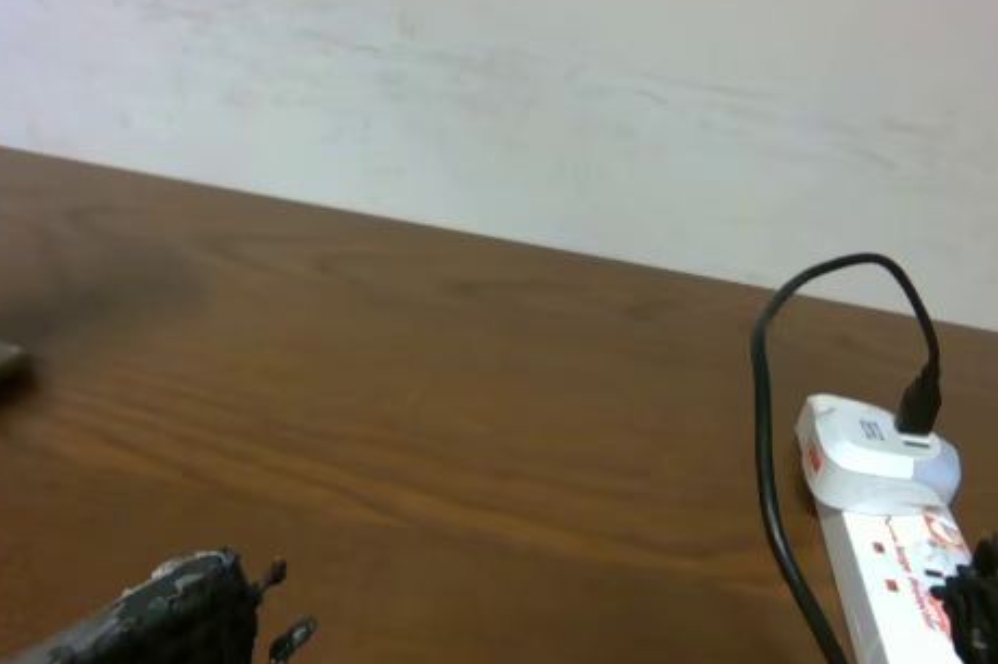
For the fingers to line up with the white adapter at (881, 474), the hand should shift 6 in to the right.
Only counting the approach direction, the white adapter at (881, 474) is forward of the fingertip plane by 9 in.
